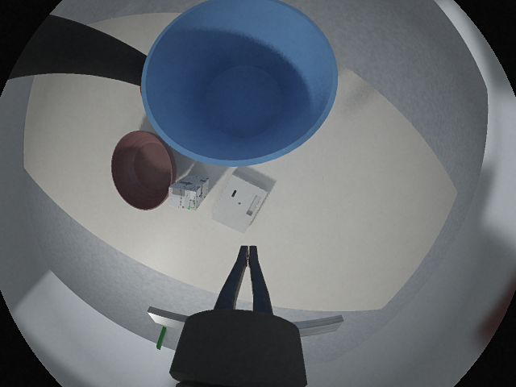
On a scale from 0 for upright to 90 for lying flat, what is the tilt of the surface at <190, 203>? around 89°
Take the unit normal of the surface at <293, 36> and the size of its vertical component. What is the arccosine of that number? around 83°
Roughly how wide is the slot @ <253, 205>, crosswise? around 10 mm
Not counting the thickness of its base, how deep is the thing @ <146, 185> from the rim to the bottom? around 46 mm
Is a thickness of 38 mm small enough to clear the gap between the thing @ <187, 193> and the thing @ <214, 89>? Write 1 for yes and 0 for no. 1
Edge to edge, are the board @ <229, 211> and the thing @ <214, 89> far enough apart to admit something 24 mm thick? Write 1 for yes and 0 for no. 1
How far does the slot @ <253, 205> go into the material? around 5 mm
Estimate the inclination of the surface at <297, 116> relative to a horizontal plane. around 83°
